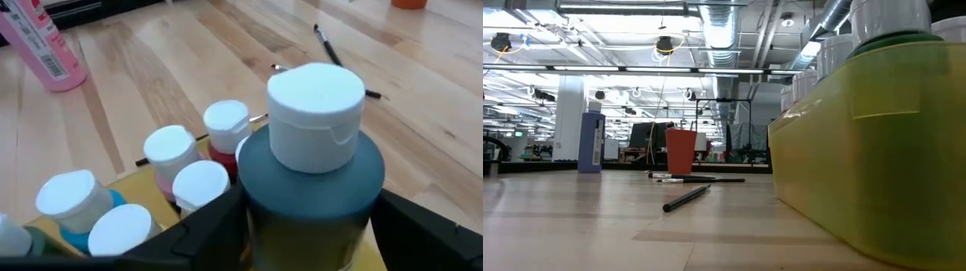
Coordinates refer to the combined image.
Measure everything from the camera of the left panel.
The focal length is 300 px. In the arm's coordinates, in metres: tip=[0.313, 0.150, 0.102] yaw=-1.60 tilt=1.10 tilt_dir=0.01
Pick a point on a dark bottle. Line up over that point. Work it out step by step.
Dark bottle: at (308, 192)
Going straight down, the gripper lands at: (311, 198)
Gap right in the image ~ -0.001 m
Gap up in the image ~ -0.010 m (measured parallel to the ground, though from here the point appears above the landing spot)
Image right, in the arm's axes = (cos(yaw), sin(yaw)) = (cos(-1.60), sin(-1.60)) = (-0.029, -1.000)
Image up, in the arm's axes = (-sin(yaw), cos(yaw)) = (1.000, -0.029)
Move = gap right * image right + gap up * image up = -0.001 * (-0.029, -1.000) + (-0.010) * (1.000, -0.029) = (-0.010, 0.001) m
New position = tip + move = (0.313, 0.150) + (-0.010, 0.001) = (0.303, 0.151) m
Distance to move = sqrt((-0.010)**2 + 0.001**2) = 0.010 m
Lined up to begin with (within 0.02 m)? 0.010 < 0.02, so yes
